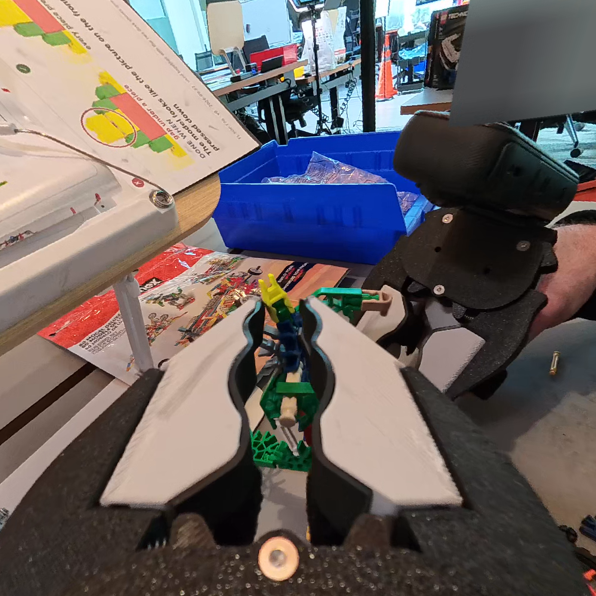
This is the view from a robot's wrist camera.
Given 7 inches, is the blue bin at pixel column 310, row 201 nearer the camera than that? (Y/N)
N.
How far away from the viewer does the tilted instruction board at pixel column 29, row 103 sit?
From the viewpoint of this photo, the tilted instruction board at pixel column 29, row 103 is 7.9 inches away.
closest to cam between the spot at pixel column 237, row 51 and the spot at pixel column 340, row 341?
For the spot at pixel column 237, row 51 versus the spot at pixel column 340, row 341, closer to the camera is the spot at pixel column 340, row 341.
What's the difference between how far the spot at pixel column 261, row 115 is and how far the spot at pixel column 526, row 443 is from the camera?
The spot at pixel column 261, row 115 is more remote from the camera than the spot at pixel column 526, row 443 by 120.6 inches.
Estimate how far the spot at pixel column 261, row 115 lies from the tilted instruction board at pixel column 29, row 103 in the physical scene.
The distance from the tilted instruction board at pixel column 29, row 103 to the spot at pixel column 261, row 115 is 135.1 inches.
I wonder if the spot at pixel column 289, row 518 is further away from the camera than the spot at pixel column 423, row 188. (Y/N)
Y.
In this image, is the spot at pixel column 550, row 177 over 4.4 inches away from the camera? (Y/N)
Y.
